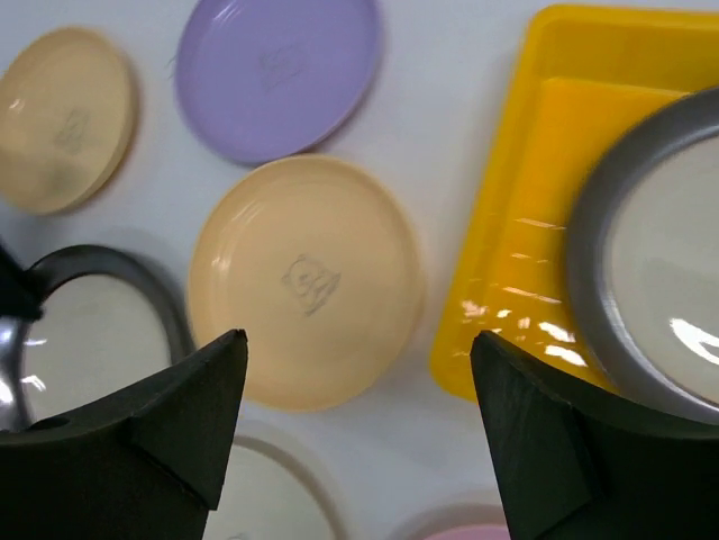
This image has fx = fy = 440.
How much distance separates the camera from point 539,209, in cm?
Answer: 30.8 cm
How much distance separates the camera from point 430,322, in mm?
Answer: 326 mm
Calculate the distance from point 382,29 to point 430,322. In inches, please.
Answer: 9.6 in
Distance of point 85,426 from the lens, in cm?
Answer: 7.1 cm
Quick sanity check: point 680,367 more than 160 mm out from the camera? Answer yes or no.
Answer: yes
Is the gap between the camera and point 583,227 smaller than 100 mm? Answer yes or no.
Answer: no
